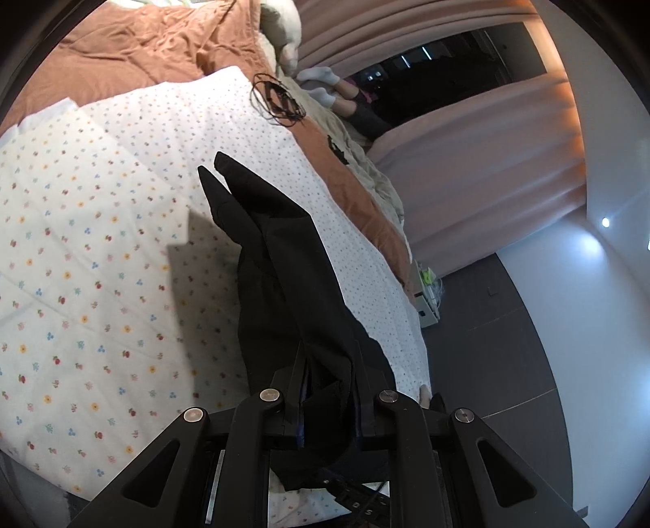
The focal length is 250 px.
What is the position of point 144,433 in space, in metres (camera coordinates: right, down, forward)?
(-0.158, 0.132, 0.144)

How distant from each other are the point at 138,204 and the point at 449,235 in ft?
6.28

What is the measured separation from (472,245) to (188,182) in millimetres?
2017

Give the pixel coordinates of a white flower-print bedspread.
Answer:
[102, 252]

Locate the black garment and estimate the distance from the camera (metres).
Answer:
(284, 260), 0.116 metres

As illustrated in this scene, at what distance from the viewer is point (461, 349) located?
5.258 ft

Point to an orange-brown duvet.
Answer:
(134,45)

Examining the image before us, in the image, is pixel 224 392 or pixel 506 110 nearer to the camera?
pixel 224 392

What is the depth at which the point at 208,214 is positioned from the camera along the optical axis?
326mm

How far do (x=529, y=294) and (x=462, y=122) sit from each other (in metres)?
1.35

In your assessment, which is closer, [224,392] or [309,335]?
[309,335]

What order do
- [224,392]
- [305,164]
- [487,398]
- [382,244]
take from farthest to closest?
[487,398] → [382,244] → [305,164] → [224,392]

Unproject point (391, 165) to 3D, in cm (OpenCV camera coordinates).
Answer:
(42.3, -75.8, 146.0)

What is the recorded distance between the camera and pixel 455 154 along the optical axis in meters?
1.32

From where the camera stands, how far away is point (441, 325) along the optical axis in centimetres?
183.4

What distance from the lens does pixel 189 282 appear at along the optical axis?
0.26 metres

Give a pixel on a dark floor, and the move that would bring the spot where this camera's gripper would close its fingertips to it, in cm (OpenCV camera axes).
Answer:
(488, 366), offset (111.6, 54.5, 125.8)

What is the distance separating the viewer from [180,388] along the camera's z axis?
19.8cm

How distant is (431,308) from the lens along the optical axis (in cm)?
176.5

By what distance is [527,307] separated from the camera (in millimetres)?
1430

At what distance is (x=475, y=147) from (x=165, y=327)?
1811mm
